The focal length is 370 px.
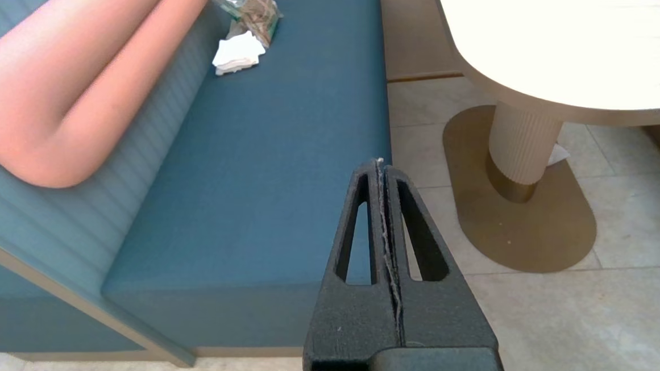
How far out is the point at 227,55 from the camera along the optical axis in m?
1.07

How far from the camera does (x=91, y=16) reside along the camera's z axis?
2.141ft

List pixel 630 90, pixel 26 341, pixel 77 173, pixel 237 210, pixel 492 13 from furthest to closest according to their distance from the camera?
1. pixel 26 341
2. pixel 237 210
3. pixel 77 173
4. pixel 492 13
5. pixel 630 90

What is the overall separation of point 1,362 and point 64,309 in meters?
0.66

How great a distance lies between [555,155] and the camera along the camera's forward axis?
1.25 m

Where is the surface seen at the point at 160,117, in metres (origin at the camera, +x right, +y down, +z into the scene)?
(-0.392, -0.158, 0.873)

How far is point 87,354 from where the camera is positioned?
988mm

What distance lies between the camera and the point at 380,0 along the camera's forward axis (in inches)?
57.73

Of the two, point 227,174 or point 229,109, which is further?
point 229,109

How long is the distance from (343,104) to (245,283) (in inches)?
18.62

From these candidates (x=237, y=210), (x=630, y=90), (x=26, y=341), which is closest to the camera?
(x=630, y=90)

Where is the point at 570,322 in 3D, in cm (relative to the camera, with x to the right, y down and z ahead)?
(62.3, 35.6, 92.3)

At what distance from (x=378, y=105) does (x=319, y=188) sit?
27.5 cm

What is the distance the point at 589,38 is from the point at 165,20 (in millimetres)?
821

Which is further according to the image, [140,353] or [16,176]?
[140,353]

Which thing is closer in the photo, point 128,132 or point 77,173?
point 77,173

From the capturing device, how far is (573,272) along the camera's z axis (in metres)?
1.01

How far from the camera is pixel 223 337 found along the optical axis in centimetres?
82.5

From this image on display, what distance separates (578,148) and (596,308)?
2.023ft

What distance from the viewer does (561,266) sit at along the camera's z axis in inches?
40.07

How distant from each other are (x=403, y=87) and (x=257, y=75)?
850 mm

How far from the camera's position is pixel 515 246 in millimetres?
1081

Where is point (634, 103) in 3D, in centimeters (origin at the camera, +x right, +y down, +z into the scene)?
(28.7, -7.8, 33.5)
